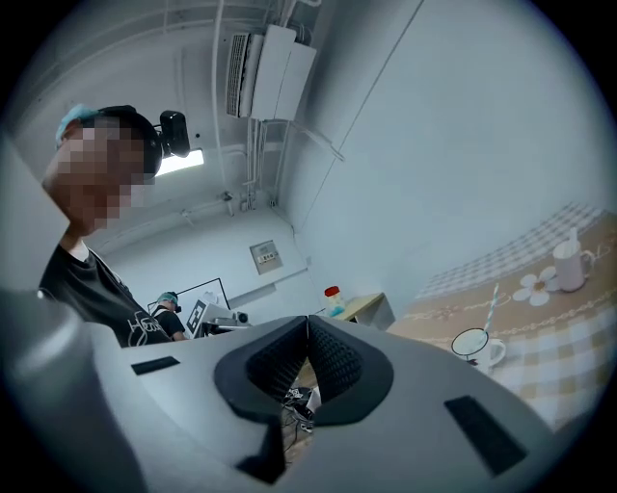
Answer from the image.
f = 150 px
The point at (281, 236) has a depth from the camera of 8.6 ft.
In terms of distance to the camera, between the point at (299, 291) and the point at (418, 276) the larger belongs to the point at (299, 291).
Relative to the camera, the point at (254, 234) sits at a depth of 8.1 ft.
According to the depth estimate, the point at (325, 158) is 4.6 ft from the camera.
